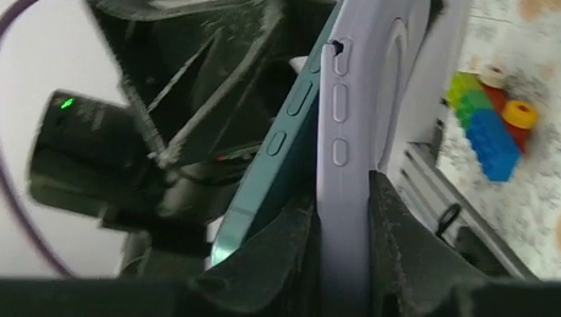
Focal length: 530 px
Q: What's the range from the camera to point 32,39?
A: The camera is 660mm from point 32,39.
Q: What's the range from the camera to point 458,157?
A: The camera is 596mm from point 458,157.
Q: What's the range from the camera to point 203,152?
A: The camera is 221mm from point 203,152.
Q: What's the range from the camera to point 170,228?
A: The camera is 351mm from point 170,228.
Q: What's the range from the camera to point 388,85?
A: The camera is 159mm from point 388,85.
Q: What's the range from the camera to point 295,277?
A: The camera is 79mm from point 295,277.
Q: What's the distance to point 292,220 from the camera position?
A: Depth: 107mm.
